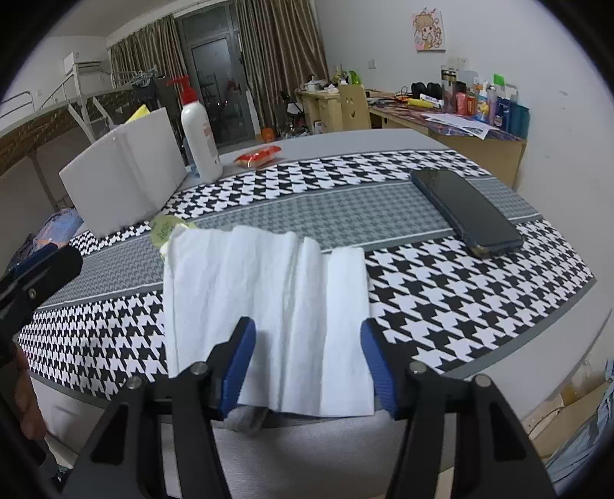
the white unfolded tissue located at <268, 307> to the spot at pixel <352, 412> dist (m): 0.08
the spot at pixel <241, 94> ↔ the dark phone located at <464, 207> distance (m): 3.97
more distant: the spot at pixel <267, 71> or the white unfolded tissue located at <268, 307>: spot at pixel <267, 71>
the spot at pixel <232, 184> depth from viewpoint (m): 0.35
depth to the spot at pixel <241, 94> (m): 2.95
